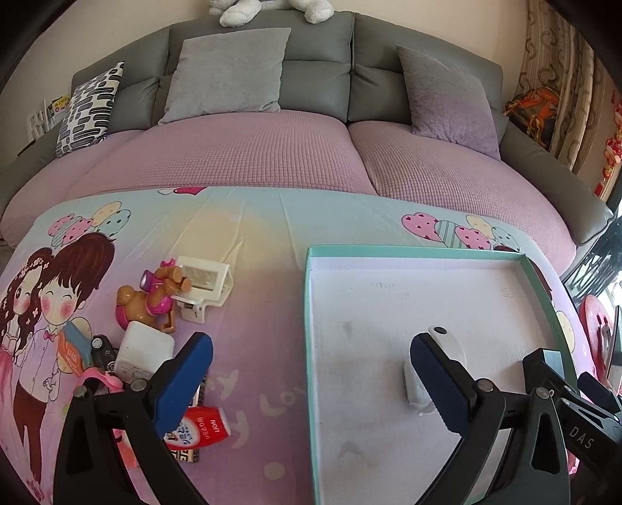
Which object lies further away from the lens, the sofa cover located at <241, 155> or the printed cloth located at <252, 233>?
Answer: the sofa cover
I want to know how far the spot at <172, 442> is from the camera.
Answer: 9.7 centimetres
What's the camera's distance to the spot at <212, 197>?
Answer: 29.4 centimetres
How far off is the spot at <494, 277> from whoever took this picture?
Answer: 23.1 centimetres
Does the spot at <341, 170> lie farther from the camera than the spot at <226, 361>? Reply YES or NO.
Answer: YES
